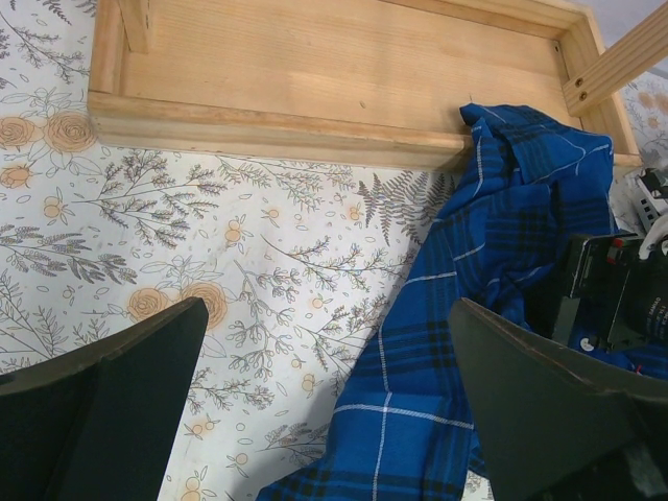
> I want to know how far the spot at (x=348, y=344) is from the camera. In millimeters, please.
353 millimeters.
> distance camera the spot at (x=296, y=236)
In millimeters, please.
367 millimeters.
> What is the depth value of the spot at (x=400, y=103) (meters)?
0.442 meters.
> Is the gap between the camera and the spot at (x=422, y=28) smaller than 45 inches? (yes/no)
Yes.
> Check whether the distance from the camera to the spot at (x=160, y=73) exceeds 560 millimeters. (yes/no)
No.
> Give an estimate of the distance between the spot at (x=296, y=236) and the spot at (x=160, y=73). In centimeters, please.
19.4 centimeters.
